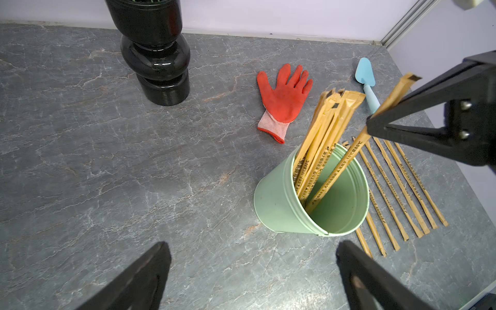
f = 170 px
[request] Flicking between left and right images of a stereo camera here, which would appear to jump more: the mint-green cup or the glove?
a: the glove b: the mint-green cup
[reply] b
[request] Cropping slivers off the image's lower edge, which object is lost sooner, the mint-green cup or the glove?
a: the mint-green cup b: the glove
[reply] a
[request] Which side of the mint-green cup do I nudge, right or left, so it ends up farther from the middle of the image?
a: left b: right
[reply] a
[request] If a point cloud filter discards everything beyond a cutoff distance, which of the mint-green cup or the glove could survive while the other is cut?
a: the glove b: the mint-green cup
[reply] b
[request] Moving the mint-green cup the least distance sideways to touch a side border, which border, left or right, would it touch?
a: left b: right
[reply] b
